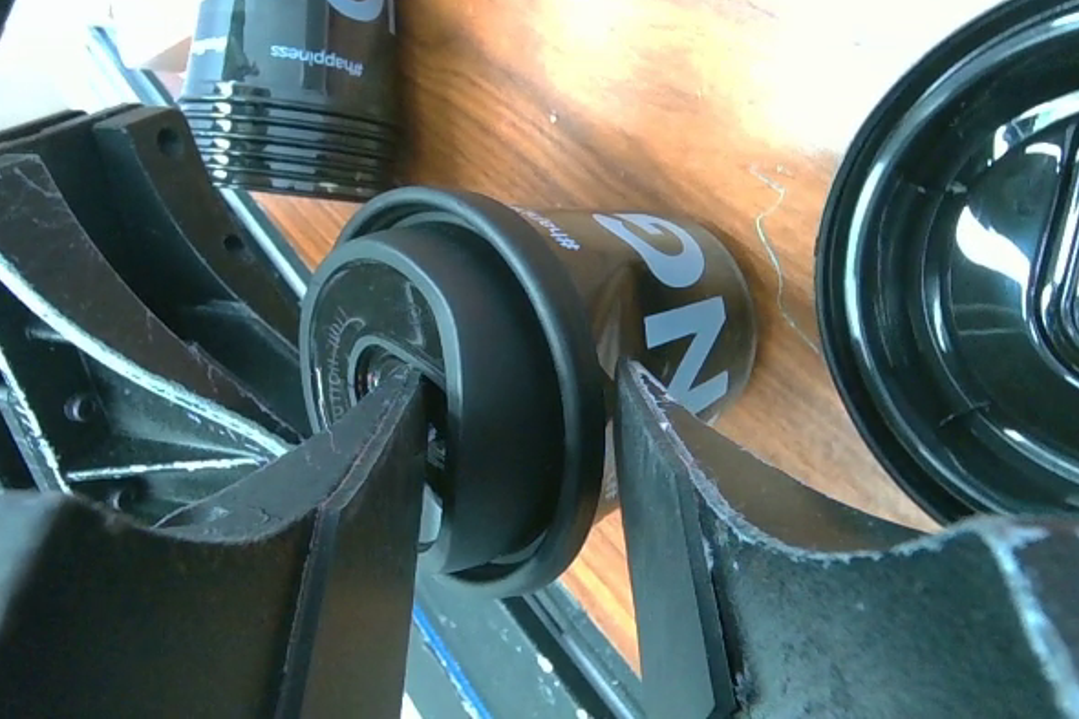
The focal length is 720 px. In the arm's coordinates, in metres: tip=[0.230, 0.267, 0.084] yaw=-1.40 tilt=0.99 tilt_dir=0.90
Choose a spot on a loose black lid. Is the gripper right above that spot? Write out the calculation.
Loose black lid: pixel (1003, 262)
Going straight down, the gripper lands at: (523, 377)
Gap right in the picture ≈ 0.073 m
Gap up in the picture ≈ 0.027 m
Picture right, in the arm's axes = (cos(yaw), sin(yaw)) = (cos(-1.40), sin(-1.40)) = (0.170, -0.985)
Picture up, in the arm's axes = (-sin(yaw), cos(yaw)) = (0.985, 0.170)
Move = gap right * picture right + gap up * picture up = 0.073 * (0.170, -0.985) + 0.027 * (0.985, 0.170) = (0.039, -0.067) m
Target = tip + move = (0.230, 0.267) + (0.039, -0.067) = (0.269, 0.200) m
Distance to move = sqrt(0.039^2 + (-0.067)^2) = 0.078 m
Lined up (within 0.02 m)? 0.078 >= 0.02, so no
